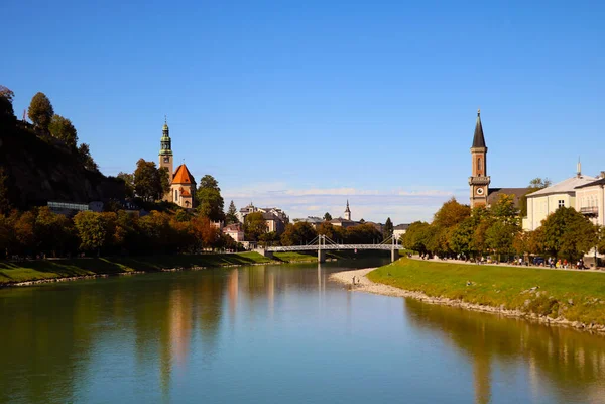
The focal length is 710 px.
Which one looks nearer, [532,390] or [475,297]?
[532,390]

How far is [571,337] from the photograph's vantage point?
42.0 meters

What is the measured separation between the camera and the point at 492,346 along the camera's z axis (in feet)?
135

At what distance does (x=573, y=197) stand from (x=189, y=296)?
43615 mm

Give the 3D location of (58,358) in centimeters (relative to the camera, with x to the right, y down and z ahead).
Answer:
(-1336, 855, 3875)

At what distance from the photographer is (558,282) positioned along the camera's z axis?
5159cm

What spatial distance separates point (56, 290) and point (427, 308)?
37.9 metres

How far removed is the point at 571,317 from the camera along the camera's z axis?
151 feet

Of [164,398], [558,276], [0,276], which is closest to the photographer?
[164,398]

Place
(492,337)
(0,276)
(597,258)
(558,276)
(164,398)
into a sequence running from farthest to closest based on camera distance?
(0,276), (597,258), (558,276), (492,337), (164,398)

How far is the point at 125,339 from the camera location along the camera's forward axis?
144 ft

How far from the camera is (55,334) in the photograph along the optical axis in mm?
45969

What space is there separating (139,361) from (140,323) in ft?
42.1

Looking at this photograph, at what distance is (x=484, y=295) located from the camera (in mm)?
58844

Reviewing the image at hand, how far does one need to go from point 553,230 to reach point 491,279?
8154 millimetres

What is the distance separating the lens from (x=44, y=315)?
176ft

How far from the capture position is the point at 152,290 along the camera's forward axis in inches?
2923

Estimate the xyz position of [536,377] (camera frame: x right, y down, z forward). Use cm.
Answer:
(1124, 839, 3388)

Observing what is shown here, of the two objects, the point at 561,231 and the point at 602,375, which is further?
the point at 561,231

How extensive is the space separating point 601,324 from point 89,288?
2052 inches

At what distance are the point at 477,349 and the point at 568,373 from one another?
6.84 m

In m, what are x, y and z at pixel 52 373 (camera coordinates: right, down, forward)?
(-12.40, 8.49, 35.09)

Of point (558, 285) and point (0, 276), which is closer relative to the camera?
point (558, 285)
